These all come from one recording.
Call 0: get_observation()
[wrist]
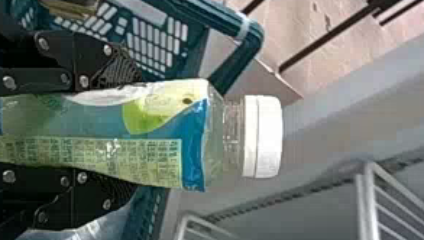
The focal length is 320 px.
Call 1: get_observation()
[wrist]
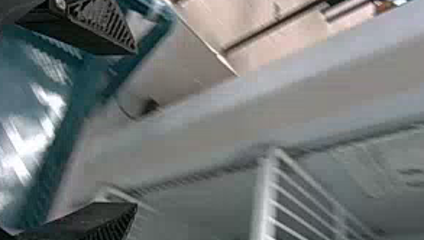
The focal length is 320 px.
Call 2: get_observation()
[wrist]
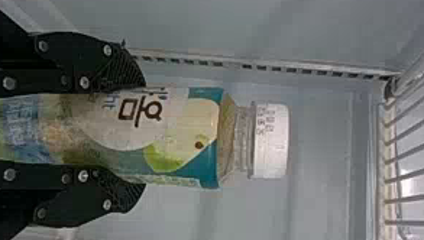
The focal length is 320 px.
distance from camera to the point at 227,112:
0.149 meters.
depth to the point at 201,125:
0.142 meters.
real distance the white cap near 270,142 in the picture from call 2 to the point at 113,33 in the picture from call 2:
0.204 meters.
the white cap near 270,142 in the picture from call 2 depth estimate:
0.138 meters.
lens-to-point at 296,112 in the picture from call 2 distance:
0.311 meters.
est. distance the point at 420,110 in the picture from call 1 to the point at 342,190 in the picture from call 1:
0.168 meters.
